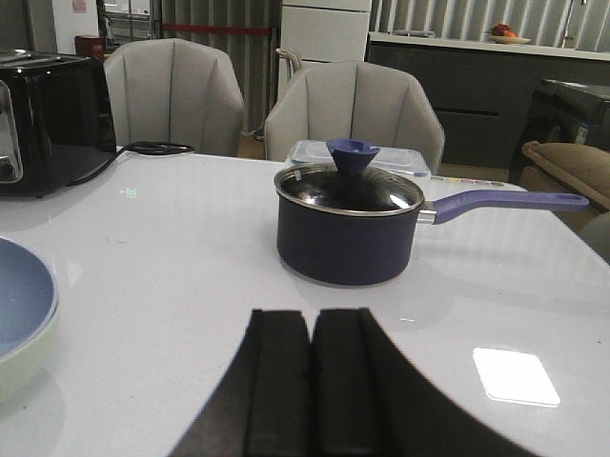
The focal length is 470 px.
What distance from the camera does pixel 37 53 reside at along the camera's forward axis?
76.6cm

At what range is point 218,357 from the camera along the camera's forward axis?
39.0 cm

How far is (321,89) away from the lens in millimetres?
1316

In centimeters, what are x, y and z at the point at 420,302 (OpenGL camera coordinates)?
(12.5, -8.9, -49.3)

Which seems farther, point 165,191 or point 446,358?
point 165,191

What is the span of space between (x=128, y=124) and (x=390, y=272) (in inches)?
49.29

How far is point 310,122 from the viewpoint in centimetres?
131.3

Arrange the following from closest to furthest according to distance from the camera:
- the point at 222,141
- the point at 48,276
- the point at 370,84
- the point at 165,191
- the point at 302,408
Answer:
1. the point at 302,408
2. the point at 48,276
3. the point at 165,191
4. the point at 370,84
5. the point at 222,141

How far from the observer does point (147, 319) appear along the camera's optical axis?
0.429 m

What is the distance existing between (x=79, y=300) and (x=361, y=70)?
1.090m

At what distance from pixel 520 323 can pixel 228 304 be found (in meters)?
0.292

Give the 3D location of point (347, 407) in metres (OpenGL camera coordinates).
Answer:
(0.008, -0.034, -0.084)

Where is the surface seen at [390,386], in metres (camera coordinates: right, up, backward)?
(0.016, -0.030, -0.085)

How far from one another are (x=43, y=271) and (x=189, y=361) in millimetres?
133

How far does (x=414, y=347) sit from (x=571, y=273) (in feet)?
0.923

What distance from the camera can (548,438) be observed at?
1.116 ft

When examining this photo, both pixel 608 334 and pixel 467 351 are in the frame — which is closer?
pixel 467 351

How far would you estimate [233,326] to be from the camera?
0.430 metres

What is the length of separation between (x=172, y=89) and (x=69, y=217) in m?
1.020

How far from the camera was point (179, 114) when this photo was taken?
1541 mm

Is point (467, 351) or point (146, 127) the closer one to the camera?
point (467, 351)

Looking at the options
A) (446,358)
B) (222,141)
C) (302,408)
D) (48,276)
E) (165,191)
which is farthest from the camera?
(222,141)

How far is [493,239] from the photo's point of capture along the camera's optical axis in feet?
2.145
